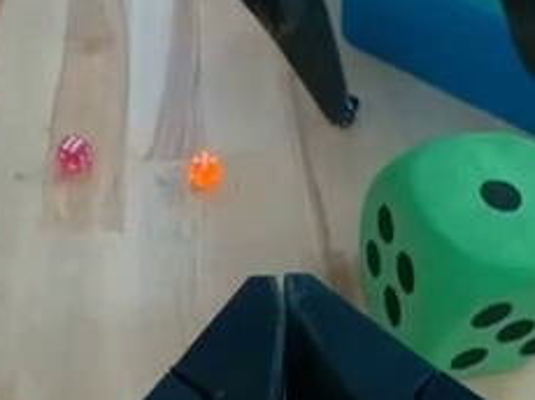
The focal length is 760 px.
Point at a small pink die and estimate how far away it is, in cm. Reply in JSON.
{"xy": [75, 154], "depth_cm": 40.5}
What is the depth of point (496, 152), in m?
0.316
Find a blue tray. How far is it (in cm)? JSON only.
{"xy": [426, 31], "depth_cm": 44.2}
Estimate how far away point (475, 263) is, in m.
0.279
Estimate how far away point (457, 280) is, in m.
0.281
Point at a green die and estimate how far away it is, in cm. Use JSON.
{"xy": [484, 243], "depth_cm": 28.4}
